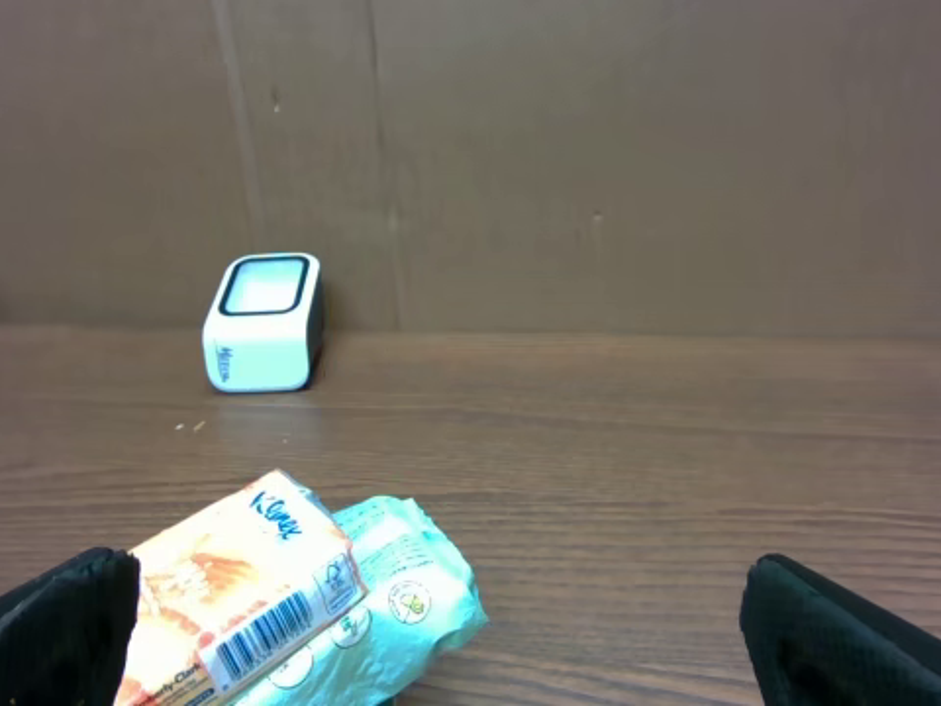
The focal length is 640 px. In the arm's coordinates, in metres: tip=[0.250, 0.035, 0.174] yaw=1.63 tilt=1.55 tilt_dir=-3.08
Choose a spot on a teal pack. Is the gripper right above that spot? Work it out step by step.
Teal pack: at (418, 616)
Where the gripper would land: below the picture
Error right in the picture ≈ -0.011 m
Error up in the picture ≈ 0.065 m
Picture right, in the arm's axes = (cos(yaw), sin(yaw)) = (cos(1.63), sin(1.63)) = (-0.059, 0.998)
Picture up, in the arm's axes = (-sin(yaw), cos(yaw)) = (-0.998, -0.059)
Move = error right × picture right + error up × picture up = -0.011 × (-0.059, 0.998) + 0.065 × (-0.998, -0.059) = (-0.064, -0.015) m
Target = tip + move = (0.250, 0.035) + (-0.064, -0.015) = (0.186, 0.020) m
Length of the move = √((-0.064)² + (-0.015)²) = 0.066 m
Lined up (within 0.02 m)? 0.066 ≥ 0.02, so no
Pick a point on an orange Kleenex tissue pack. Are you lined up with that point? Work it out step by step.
Orange Kleenex tissue pack: at (253, 581)
Where the gripper would land: below the picture
Error right in the picture ≈ -0.056 m
Error up in the picture ≈ 0.060 m
Picture right, in the arm's axes = (cos(yaw), sin(yaw)) = (cos(1.63), sin(1.63)) = (-0.059, 0.998)
Picture up, in the arm's axes = (-sin(yaw), cos(yaw)) = (-0.998, -0.059)
Move = error right × picture right + error up × picture up = -0.056 × (-0.059, 0.998) + 0.060 × (-0.998, -0.059) = (-0.057, -0.059) m
Target = tip + move = (0.250, 0.035) + (-0.057, -0.059) = (0.193, -0.024) m
Length of the move = √((-0.057)² + (-0.059)²) = 0.082 m
Lined up (within 0.02 m)? 0.082 ≥ 0.02, so no
